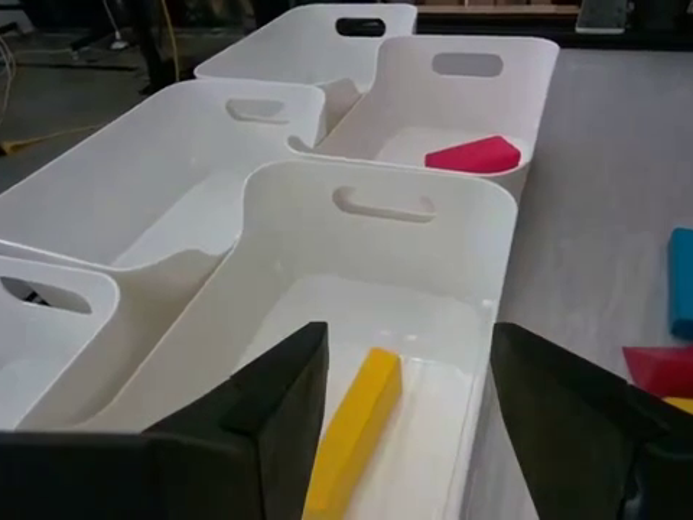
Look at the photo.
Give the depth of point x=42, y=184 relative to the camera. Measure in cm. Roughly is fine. Estimated at 28 centimeters.
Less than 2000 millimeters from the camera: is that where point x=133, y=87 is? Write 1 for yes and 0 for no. 0
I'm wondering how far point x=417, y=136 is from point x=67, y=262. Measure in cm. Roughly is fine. Best guess: 30 centimeters.
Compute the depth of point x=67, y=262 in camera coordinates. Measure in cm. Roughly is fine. Approximately 21 centimeters.
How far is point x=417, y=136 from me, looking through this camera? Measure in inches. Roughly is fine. Depth: 16 inches.
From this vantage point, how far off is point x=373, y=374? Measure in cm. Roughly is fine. That's 21 centimeters.
